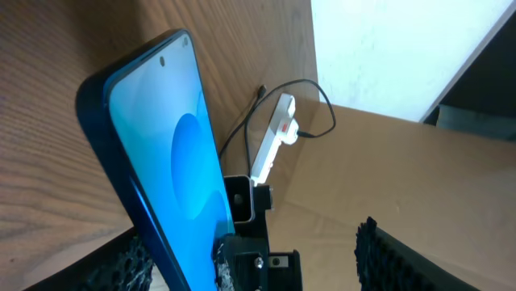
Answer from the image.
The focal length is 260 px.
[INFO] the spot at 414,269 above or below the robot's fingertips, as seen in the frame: below
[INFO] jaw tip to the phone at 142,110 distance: 2.3in
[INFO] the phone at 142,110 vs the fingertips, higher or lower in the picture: higher
